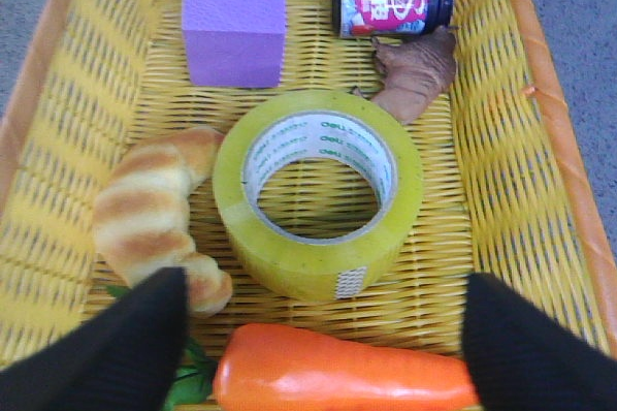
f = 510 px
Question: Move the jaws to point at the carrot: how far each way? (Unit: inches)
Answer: Left 0.9 inches and down 3.6 inches

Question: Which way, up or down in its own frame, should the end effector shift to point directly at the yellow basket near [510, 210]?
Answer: Down

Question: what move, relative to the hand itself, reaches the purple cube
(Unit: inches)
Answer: Left 2.4 inches, up 2.5 inches and forward 8.9 inches

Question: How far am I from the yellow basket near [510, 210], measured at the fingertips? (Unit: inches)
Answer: 7.9 inches

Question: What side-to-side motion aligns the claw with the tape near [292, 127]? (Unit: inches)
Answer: Left 1.0 inches

